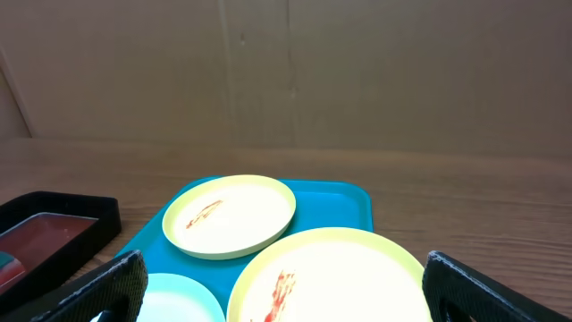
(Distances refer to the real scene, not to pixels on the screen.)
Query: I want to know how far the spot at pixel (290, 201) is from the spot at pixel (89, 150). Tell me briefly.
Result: Roughly 59.3 centimetres in a straight line.
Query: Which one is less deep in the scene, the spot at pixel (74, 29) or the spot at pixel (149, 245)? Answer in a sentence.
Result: The spot at pixel (149, 245) is closer.
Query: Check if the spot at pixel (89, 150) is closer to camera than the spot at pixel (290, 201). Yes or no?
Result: No.
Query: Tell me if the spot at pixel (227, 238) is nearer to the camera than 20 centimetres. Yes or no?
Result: No.
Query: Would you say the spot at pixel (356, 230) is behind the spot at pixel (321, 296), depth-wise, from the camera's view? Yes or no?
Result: Yes.
